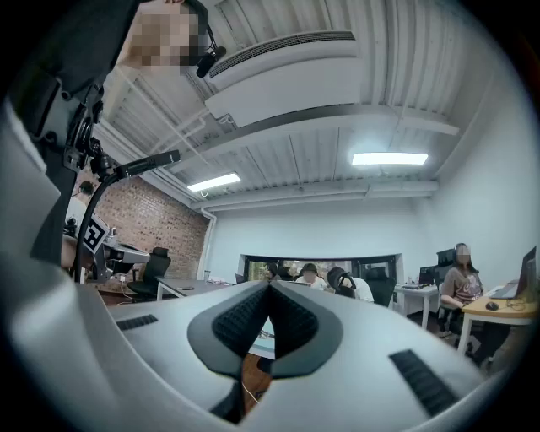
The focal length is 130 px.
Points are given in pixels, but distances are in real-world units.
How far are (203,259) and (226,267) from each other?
2.270 ft

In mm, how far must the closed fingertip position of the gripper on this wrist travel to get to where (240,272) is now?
3046

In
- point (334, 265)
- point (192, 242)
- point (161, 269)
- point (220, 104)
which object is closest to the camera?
point (220, 104)

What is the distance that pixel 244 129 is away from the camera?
1.473 metres

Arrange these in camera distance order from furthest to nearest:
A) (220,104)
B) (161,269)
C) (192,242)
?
(192,242)
(161,269)
(220,104)

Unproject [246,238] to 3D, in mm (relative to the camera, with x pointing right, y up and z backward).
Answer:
(-544, -556, -2996)

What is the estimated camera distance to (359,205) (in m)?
2.337

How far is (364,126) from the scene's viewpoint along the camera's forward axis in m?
1.259

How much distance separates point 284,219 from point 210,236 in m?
2.027

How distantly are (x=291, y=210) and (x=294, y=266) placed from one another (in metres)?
1.213

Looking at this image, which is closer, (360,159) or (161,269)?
(360,159)

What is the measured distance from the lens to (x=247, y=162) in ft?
7.102

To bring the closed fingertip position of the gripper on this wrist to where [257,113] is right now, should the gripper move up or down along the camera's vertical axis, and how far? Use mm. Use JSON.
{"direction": "up", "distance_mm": 1124}

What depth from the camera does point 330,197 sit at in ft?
7.809

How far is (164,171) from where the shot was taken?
6.581 ft

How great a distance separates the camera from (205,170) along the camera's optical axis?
237.4cm

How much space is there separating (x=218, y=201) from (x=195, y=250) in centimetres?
145.5

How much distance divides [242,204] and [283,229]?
3.722 feet

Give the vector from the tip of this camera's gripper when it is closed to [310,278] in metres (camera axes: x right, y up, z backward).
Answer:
(0.547, -0.767, -1.414)

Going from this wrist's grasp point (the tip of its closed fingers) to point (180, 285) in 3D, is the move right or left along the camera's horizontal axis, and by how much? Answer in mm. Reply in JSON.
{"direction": "left", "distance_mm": 1031}

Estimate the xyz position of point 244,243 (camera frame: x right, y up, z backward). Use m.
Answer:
(-0.603, -0.676, -2.970)

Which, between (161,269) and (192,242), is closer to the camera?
(161,269)

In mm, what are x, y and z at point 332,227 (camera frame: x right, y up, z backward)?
(1264, -247, -2419)

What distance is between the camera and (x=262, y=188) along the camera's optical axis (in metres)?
2.831

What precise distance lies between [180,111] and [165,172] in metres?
1.311

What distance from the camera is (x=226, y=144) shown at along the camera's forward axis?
5.194 ft

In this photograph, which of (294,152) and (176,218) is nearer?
(294,152)
